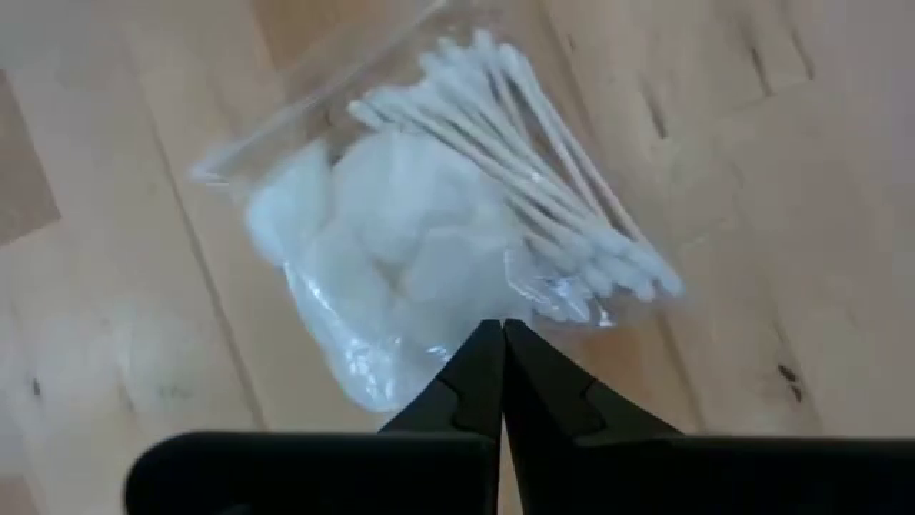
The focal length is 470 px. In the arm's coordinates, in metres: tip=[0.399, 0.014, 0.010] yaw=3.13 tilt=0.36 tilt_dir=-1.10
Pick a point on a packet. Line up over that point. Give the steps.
Packet: at (485, 303)
Where the gripper would land: (507, 323)
Gap right in the picture ≈ -0.005 m
Gap up in the picture ≈ 0.006 m
Picture right, in the arm's axes = (cos(yaw), sin(yaw)) = (cos(3.13), sin(3.13)) = (-1.000, 0.012)
Picture up, in the arm's axes = (-sin(yaw), cos(yaw)) = (-0.012, -1.000)
Move = gap right × picture right + gap up × picture up = -0.005 × (-1.000, 0.012) + 0.006 × (-0.012, -1.000) = (0.005, -0.006) m
Target = tip + move = (0.399, 0.014) + (0.005, -0.006) = (0.404, 0.008) m
Distance to move = √(0.005² + (-0.006)²) = 0.008 m
Lined up before moving (within 0.02 m)? 0.008 < 0.02, so yes
